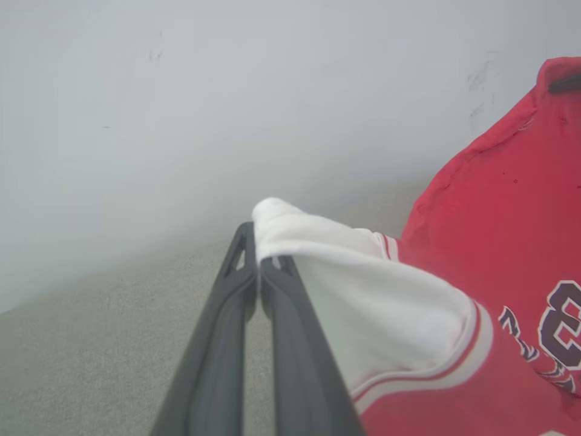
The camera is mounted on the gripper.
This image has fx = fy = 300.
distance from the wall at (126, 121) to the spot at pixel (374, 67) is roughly 47.7 centimetres
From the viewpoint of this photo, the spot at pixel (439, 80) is 66.4 centimetres away.
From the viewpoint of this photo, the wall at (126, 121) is 47.2 centimetres away.
